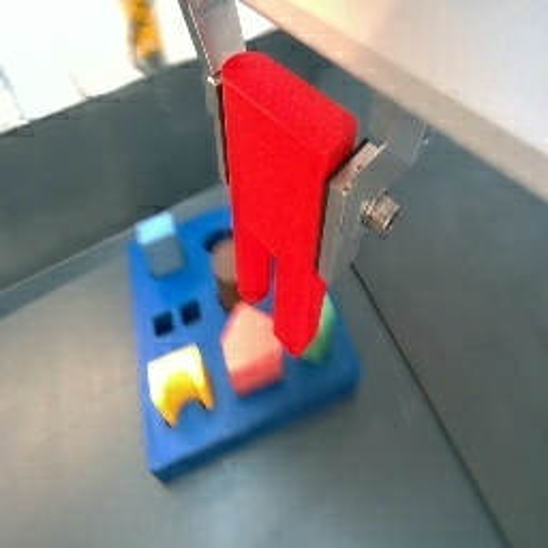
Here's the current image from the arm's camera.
- Do you think point (x=118, y=347) or the board seen at (x=305, y=388) is closer to the camera? Use a full sentence.
- Measured from the camera, the closer of point (x=118, y=347) and the board seen at (x=305, y=388) is the board seen at (x=305, y=388).
- Do you think point (x=317, y=307) or point (x=163, y=360) is closer to the camera? Use a full sentence.
- Measured from the camera, the closer of point (x=317, y=307) and point (x=163, y=360) is point (x=317, y=307).
- Do you think point (x=204, y=446) or point (x=429, y=22) is closer to the camera? Use a full sentence.
- Measured from the camera, the closer of point (x=204, y=446) and point (x=429, y=22) is point (x=429, y=22).
- Distance, point (x=163, y=360) to the board seen at (x=305, y=388) (millimeters)? Tell me briefly.
- Straight-line distance, point (x=163, y=360) to the board seen at (x=305, y=388): 143 mm.
- Say how far point (x=48, y=283) is from point (x=48, y=375). In millimeters, please. Use a full sentence.
- A straight line from point (x=48, y=283) to point (x=48, y=375) would be 114 mm long.
- What's the camera depth reading for point (x=48, y=283) (millimeters)? Use a full sentence.
- From the viewpoint of this photo, point (x=48, y=283) is 484 mm away.
- Is the gap between the camera and point (x=48, y=375) smaller than 1000 mm? True or false?
- True
